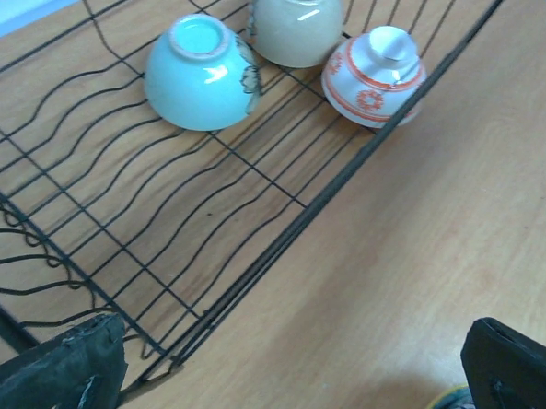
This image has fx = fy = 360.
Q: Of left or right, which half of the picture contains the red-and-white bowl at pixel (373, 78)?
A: right
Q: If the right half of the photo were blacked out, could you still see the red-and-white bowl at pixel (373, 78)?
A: no
